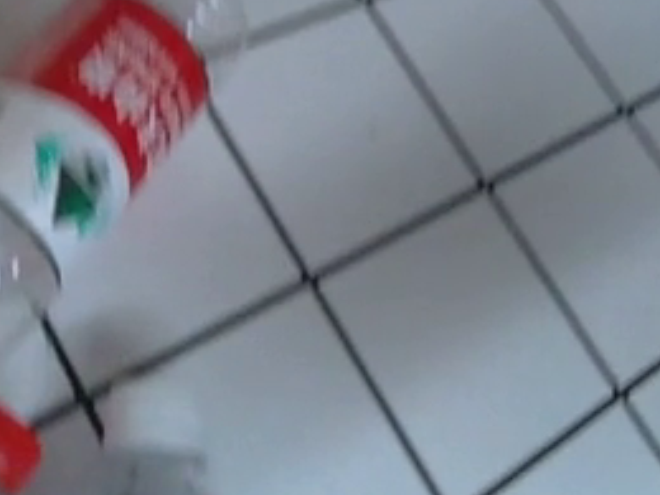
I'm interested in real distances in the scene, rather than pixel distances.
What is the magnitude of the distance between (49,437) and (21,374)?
0.023 m

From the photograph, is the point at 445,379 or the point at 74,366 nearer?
the point at 74,366

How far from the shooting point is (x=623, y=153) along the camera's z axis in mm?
488

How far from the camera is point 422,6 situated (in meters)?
0.467

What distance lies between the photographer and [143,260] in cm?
36.4

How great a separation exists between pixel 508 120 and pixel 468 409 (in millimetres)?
137

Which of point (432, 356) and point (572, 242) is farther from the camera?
point (572, 242)

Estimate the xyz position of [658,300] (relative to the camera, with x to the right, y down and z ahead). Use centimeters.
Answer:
(14.2, 2.2, 46.4)

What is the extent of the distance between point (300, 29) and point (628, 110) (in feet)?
0.562

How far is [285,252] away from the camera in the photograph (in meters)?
0.391

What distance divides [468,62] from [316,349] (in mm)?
164

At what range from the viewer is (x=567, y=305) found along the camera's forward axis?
0.442 meters

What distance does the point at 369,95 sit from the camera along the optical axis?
435 millimetres

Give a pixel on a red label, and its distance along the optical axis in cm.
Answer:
[82, 118], 30.2 cm

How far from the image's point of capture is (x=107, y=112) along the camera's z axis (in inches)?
12.11

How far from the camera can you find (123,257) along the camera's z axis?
0.360 m

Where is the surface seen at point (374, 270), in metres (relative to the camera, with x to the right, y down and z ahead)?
(0.017, 0.008, 0.406)

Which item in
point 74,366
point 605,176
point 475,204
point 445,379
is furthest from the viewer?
point 605,176
